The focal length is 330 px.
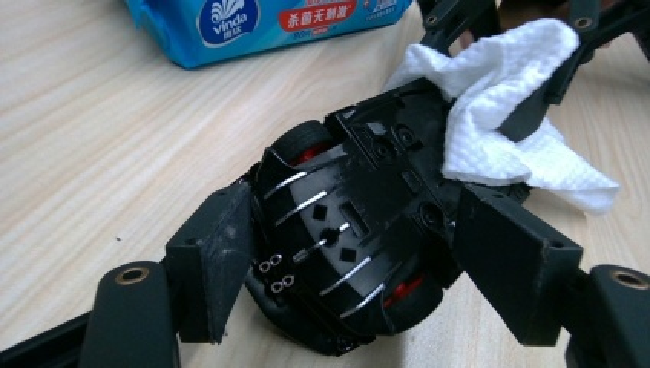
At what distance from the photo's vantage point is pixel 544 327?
6.4 cm

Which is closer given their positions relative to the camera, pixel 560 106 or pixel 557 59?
pixel 557 59

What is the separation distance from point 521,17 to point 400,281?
0.558 ft

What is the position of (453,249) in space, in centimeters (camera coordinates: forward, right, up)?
(9.2, 3.5, -1.8)

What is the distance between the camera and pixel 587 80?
0.862ft

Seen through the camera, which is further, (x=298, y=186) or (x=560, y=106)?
(x=560, y=106)

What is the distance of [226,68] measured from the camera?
19.7 centimetres

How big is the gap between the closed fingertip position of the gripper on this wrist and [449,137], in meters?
0.041

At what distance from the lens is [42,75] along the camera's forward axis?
169 millimetres

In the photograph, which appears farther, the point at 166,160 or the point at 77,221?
the point at 166,160

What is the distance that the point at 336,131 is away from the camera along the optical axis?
0.335ft

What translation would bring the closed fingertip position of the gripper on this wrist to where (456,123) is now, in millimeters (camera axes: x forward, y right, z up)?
(5, 37, 29)

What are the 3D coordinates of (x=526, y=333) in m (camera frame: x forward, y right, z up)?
(0.065, 0.040, -0.030)

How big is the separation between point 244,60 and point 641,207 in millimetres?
239

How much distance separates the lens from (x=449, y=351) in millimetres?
115

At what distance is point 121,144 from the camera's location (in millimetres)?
150

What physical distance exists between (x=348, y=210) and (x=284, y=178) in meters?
0.020

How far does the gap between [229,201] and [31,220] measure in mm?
95

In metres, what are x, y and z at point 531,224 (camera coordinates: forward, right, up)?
(0.068, 0.042, -0.008)

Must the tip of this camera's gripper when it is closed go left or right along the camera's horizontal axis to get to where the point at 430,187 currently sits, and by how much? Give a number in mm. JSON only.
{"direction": "right", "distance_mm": 23}

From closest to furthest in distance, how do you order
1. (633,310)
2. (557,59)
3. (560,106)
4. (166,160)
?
1. (633,310)
2. (557,59)
3. (166,160)
4. (560,106)

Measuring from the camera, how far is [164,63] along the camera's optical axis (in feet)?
0.629

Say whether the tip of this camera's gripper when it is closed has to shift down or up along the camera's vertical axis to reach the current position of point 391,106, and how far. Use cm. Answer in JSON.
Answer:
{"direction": "up", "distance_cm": 3.4}

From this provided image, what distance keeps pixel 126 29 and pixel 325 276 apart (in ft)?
0.697

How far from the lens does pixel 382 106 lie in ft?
0.368

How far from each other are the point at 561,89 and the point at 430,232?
9.2 cm

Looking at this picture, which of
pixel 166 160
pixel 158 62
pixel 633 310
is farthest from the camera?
pixel 158 62
